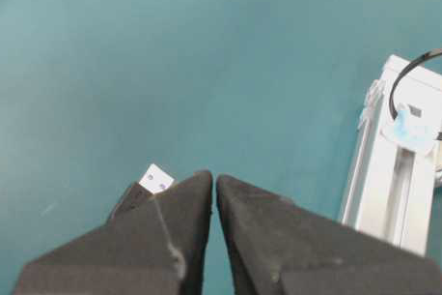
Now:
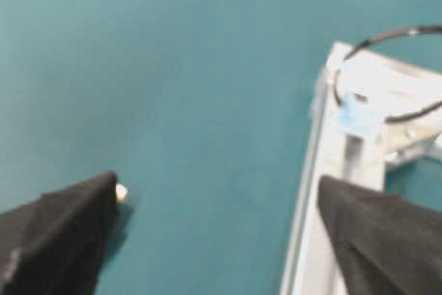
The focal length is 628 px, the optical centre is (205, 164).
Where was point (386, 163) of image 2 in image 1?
[435, 181]
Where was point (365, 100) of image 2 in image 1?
[419, 113]
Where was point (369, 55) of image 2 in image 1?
[423, 70]
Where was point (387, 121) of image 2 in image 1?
[439, 137]
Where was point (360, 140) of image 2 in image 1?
[412, 155]
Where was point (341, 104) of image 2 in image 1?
[395, 116]
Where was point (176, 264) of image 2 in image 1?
[217, 261]
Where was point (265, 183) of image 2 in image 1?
[311, 189]
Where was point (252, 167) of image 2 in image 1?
[298, 172]
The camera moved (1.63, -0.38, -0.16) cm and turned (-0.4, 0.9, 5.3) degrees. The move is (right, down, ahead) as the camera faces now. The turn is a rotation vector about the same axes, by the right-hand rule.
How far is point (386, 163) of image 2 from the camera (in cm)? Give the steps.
Match in image 1: (435, 181)
Lens distortion: small
Corrected for the turn = (435, 181) rotated by (0.4, -0.9, -5.3) degrees = (424, 156)
Parallax in x = 424 − 386 = 38 px
Pixels from centre = 424 − 205 = 219 px
Depth = (focal length × move right − pixels from centre × move ahead) / parallax = (628 × 1.63 − 219 × (-0.16)) / 38 = (1023.64 − (-35.04)) / 38 = 1058.68 / 38 = 27.9 cm
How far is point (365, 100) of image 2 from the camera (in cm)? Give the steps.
Match in image 1: (419, 113)
Lens distortion: small
Corrected for the turn = (419, 113) rotated by (0.4, -0.9, -5.3) degrees = (402, 90)
Parallax in x = 402 − 365 = 37 px
Pixels from centre = 402 − 205 = 197 px
Depth = (focal length × move right − pixels from centre × move ahead) / parallax = (628 × 1.63 − 197 × (-0.16)) / 37 = (1023.64 − (-31.52)) / 37 = 1055.16 / 37 = 28.5 cm
